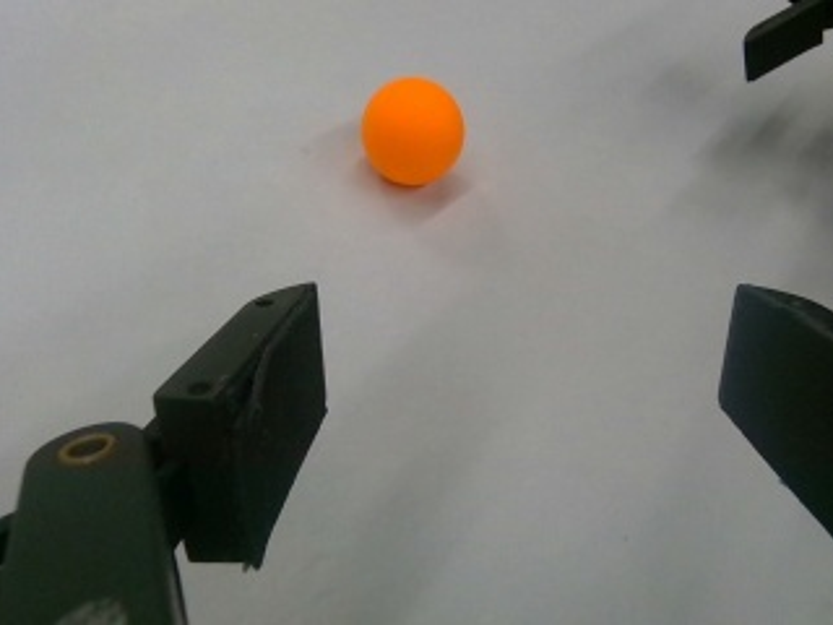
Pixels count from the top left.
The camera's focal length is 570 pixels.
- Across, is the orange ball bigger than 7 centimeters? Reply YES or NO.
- NO
